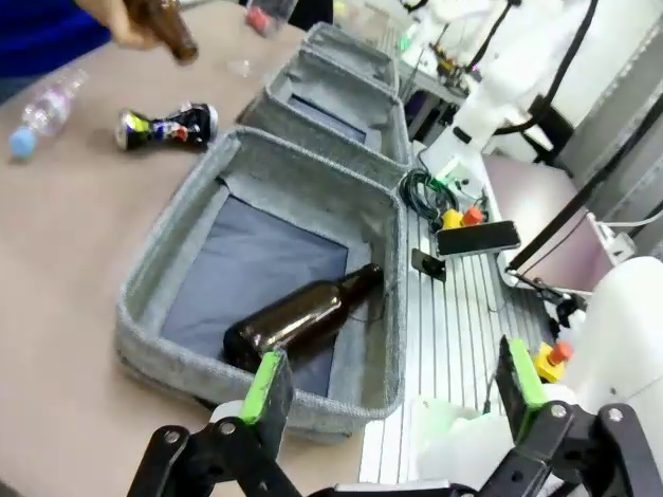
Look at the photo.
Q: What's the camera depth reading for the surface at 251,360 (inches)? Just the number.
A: 11.5
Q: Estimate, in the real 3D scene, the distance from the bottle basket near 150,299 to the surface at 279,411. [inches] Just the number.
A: 9.0
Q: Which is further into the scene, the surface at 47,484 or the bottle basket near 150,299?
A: bottle basket near 150,299
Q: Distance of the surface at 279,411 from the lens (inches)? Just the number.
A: 5.0
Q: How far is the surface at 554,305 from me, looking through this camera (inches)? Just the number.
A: 31.6
